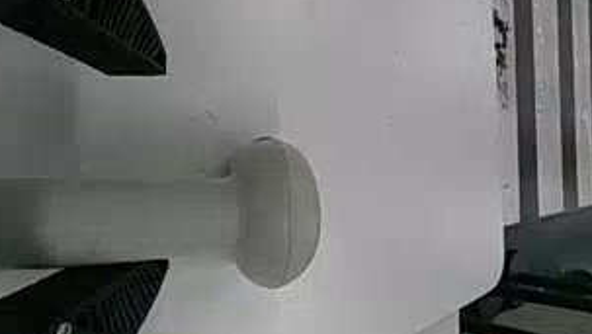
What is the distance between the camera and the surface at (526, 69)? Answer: 259.7 centimetres
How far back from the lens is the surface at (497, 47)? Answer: 231.0 centimetres
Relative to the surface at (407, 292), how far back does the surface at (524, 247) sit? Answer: 216.3 centimetres
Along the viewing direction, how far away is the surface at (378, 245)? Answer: 32.6 centimetres
